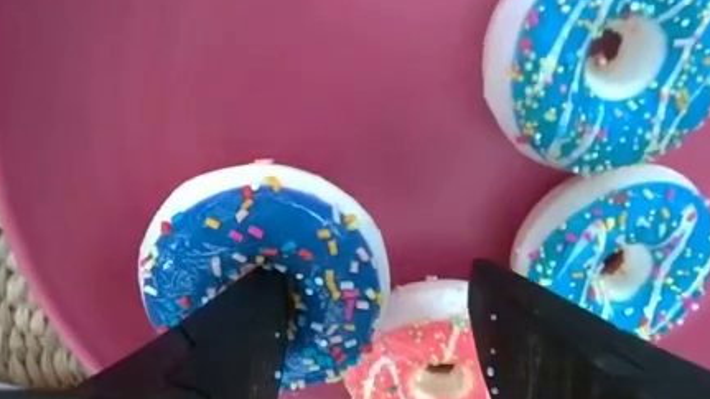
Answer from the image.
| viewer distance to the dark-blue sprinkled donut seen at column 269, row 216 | 91mm. |
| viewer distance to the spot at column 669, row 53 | 105mm. |
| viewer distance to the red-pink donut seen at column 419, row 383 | 131mm. |
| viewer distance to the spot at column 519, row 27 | 100mm. |
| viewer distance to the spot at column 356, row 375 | 128mm. |
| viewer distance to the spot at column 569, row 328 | 77mm. |
